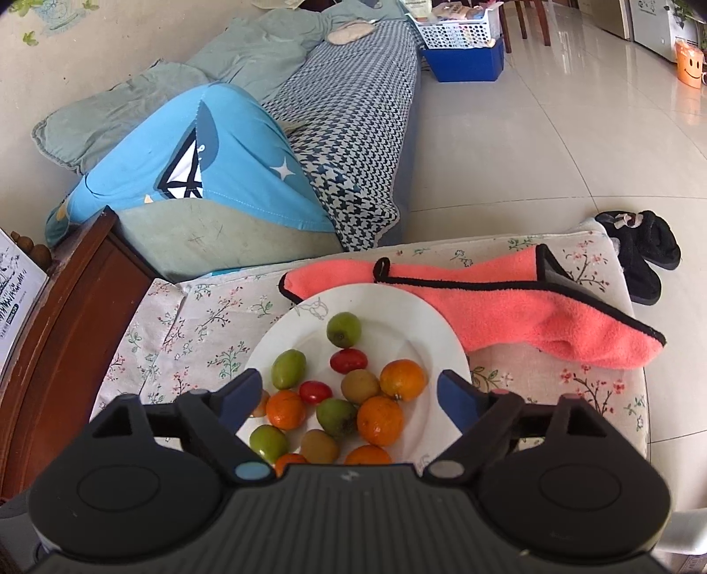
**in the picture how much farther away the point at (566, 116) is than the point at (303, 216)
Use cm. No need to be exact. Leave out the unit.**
51

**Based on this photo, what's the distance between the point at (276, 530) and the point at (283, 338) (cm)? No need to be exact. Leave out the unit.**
27

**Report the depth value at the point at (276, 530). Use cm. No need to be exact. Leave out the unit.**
4

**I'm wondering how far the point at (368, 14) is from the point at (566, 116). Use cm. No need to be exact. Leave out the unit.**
106

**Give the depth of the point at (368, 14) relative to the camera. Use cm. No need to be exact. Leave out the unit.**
118

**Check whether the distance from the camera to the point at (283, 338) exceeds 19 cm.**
yes

